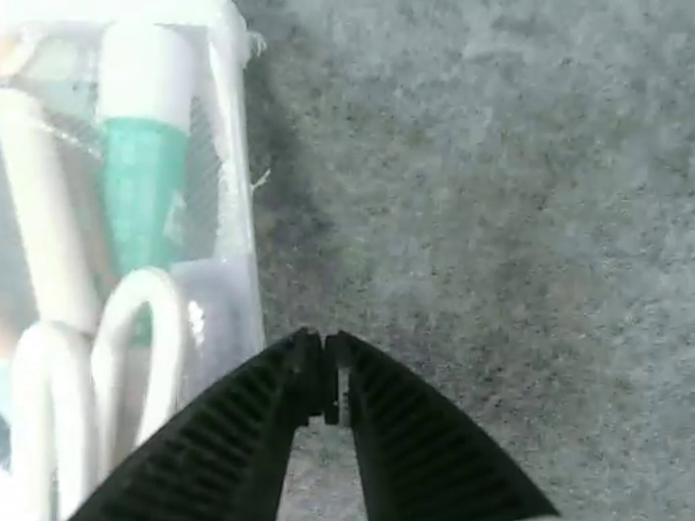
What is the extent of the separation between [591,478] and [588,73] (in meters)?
0.16

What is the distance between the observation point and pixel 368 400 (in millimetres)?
111

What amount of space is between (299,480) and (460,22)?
180 mm

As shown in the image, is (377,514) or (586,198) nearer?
(377,514)

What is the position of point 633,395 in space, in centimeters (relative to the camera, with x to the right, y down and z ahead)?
(9.9, 4.7, 20.8)

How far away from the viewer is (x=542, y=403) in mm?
213

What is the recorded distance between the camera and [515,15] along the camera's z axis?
5.83 inches

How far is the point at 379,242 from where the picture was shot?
0.18m

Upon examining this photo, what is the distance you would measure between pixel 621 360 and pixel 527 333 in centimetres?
3.4

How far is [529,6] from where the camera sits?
147 millimetres

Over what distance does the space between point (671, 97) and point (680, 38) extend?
0.01 meters

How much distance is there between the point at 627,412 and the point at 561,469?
35 mm

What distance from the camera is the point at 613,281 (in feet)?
0.61

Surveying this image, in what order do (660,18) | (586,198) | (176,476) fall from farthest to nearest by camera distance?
(586,198) → (660,18) → (176,476)

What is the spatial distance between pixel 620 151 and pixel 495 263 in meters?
0.05

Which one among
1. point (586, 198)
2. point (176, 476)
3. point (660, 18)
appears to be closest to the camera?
point (176, 476)

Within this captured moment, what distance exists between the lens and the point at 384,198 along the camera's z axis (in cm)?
17.6

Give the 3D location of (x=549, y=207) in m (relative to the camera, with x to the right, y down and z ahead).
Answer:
(0.058, -0.015, 0.174)

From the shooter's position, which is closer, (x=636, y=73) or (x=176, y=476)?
(x=176, y=476)

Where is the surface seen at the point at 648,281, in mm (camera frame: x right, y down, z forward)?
(92, 6, 184)

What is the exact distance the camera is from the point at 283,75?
0.525 feet

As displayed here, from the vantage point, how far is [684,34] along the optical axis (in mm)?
148
